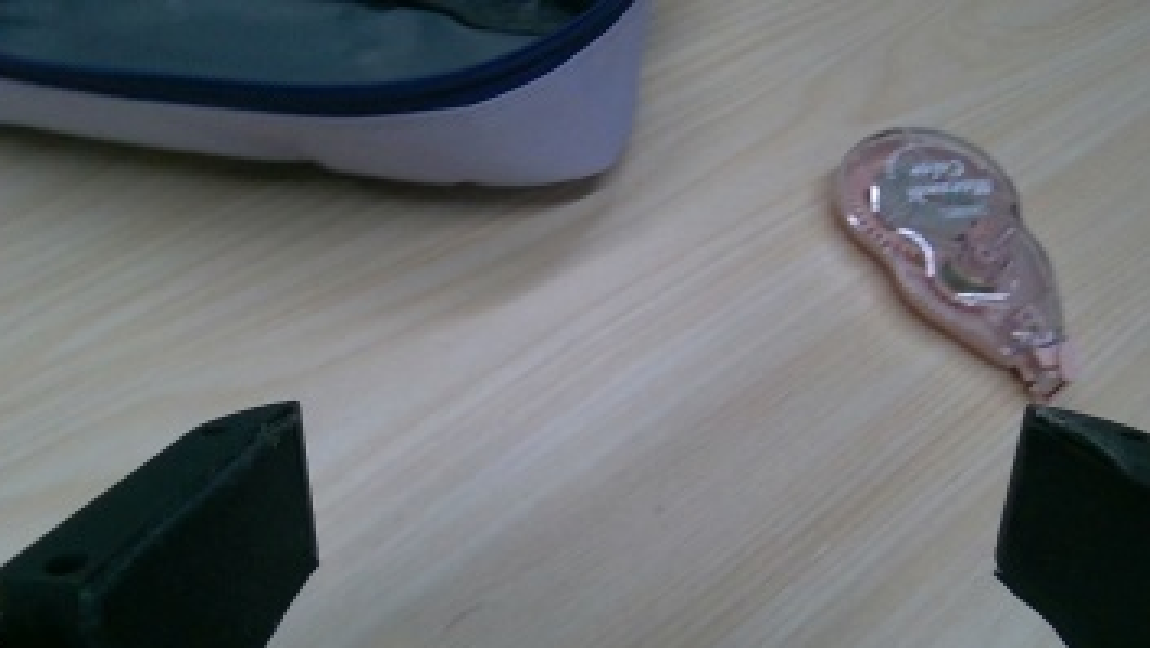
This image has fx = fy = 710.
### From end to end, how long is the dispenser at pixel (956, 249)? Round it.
3 in.

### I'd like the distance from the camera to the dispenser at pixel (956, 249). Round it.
8 in.

